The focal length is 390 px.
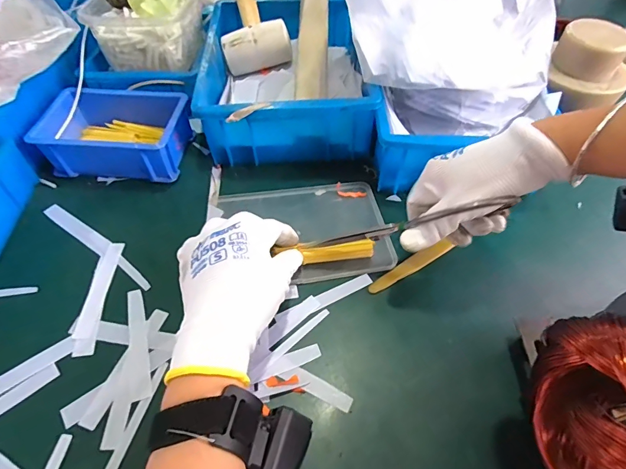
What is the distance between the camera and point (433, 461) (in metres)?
0.293

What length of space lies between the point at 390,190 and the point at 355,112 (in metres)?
0.096

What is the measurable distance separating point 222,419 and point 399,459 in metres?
0.146

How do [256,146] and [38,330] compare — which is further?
[256,146]

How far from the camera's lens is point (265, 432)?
0.265 metres

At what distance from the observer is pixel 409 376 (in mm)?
329

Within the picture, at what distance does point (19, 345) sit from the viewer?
1.097 feet

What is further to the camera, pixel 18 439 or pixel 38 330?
pixel 38 330

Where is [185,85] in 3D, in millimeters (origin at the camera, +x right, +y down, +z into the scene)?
(-151, -177, 473)

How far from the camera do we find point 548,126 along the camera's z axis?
0.264 metres

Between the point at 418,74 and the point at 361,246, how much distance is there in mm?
186

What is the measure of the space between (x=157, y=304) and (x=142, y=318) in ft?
0.056

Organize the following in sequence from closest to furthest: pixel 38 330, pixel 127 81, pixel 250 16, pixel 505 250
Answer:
pixel 38 330 < pixel 505 250 < pixel 127 81 < pixel 250 16

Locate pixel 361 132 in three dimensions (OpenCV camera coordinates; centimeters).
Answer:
(5.5, -11.5, 44.3)

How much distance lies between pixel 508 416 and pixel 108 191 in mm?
443

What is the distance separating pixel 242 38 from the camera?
516 mm

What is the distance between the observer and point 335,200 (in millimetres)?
444

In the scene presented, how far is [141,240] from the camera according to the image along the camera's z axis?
1.302 ft

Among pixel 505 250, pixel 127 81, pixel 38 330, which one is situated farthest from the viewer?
pixel 127 81

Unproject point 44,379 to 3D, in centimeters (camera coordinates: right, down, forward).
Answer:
(-20.8, 11.3, 31.5)

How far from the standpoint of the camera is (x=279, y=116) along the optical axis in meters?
0.413

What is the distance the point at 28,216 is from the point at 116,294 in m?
0.147

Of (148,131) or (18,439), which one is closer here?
(18,439)
